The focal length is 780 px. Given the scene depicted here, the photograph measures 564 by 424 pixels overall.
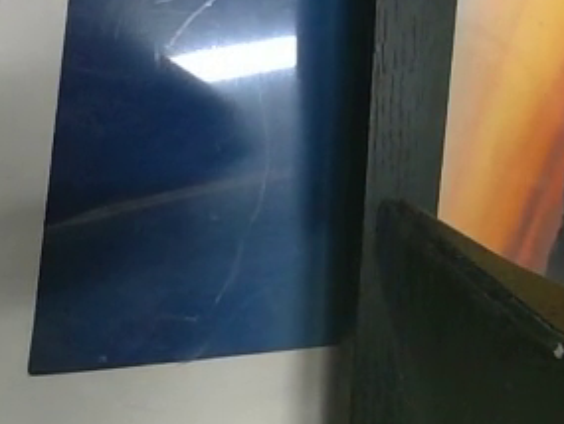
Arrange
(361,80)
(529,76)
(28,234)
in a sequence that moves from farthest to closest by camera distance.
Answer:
(529,76), (361,80), (28,234)

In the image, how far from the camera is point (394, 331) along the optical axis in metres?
0.143

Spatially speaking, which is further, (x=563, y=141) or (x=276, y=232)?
(x=563, y=141)

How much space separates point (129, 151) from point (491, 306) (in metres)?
0.086

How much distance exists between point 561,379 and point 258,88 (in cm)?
10.1

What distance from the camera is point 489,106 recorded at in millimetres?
206

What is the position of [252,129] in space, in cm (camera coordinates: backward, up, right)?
(-17.3, 1.8, -0.7)

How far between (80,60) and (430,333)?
82 mm

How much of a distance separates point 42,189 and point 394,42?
8.6 centimetres

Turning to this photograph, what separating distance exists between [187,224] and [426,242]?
6.6 centimetres

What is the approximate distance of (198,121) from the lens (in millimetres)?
166

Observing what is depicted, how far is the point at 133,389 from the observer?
185mm

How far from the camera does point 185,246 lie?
17.6 cm

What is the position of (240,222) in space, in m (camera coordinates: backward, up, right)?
(-0.181, -0.002, -0.010)

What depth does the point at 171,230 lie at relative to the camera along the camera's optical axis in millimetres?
173

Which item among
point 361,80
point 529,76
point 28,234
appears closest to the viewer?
point 28,234

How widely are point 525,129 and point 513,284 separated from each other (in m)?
0.119

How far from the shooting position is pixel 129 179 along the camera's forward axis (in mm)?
163

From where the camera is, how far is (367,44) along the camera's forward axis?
17.8 centimetres

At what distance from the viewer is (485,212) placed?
22.1cm

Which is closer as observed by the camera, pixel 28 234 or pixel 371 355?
pixel 28 234

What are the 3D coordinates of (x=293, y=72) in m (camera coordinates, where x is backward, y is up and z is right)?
(-0.172, 0.031, 0.002)

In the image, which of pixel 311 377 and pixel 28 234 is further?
pixel 311 377
